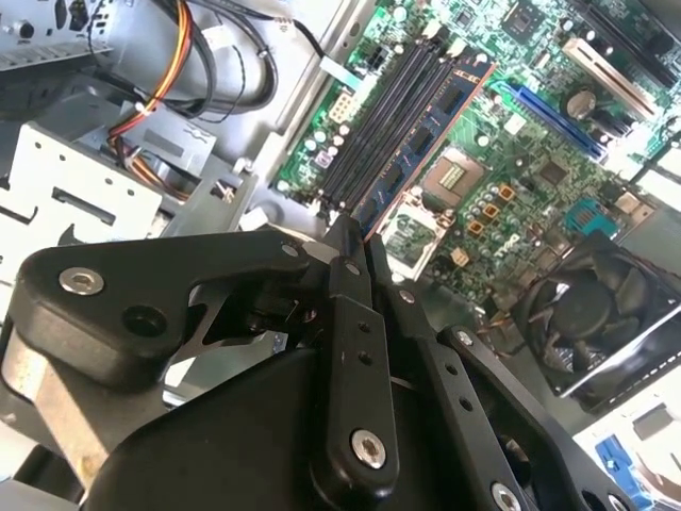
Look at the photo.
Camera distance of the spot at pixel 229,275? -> ~8.8 centimeters
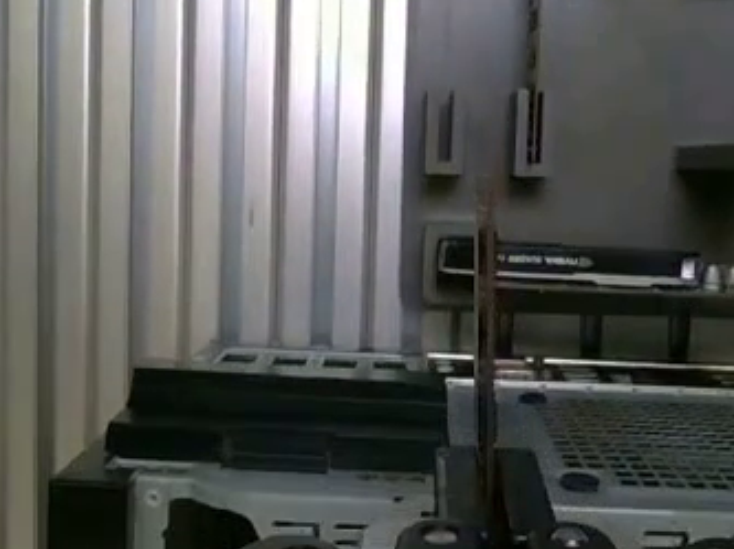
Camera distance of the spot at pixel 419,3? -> ~35.6 centimeters
